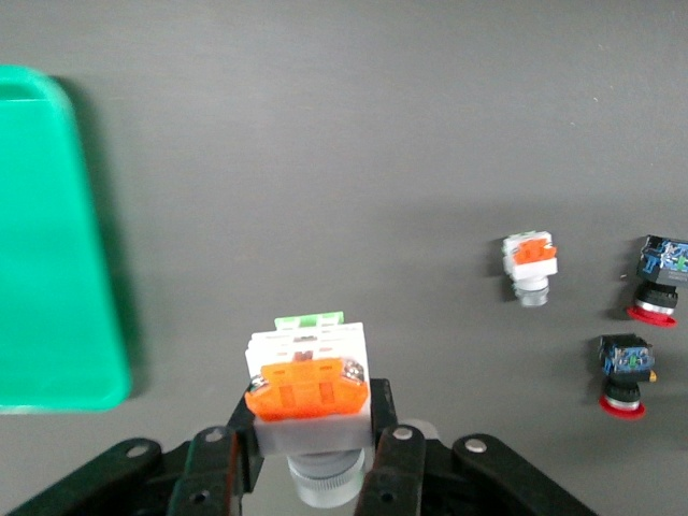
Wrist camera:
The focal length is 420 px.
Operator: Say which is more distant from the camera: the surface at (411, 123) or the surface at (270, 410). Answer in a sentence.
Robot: The surface at (411, 123) is farther.
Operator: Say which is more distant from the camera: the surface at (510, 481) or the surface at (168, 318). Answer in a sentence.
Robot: The surface at (168, 318) is farther.
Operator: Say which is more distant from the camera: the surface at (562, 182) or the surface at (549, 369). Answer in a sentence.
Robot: The surface at (549, 369) is farther.
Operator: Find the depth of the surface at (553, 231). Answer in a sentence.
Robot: Its depth is about 37.9 centimeters.
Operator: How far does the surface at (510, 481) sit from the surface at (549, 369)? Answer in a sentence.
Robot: It comes to 37.4 centimeters.
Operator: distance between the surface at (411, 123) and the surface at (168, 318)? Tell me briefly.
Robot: Roughly 30.8 centimeters.
